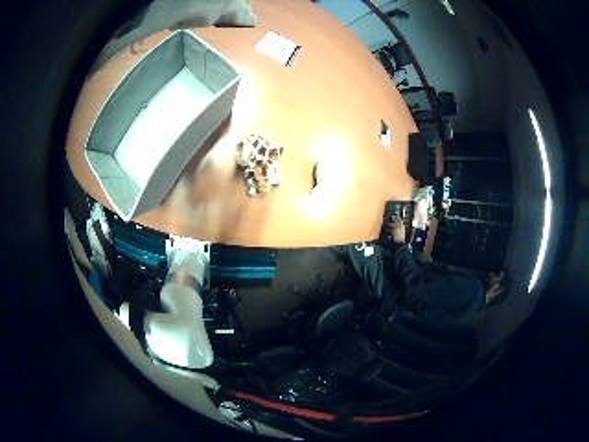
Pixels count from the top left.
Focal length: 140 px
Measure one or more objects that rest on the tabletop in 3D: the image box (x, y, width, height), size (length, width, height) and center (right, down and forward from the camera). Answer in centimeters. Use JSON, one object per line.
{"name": "giraffe plush toy", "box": [236, 134, 47, 61], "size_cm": [14.1, 10.7, 9.0], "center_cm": [-9.4, -14.2, 32.7]}

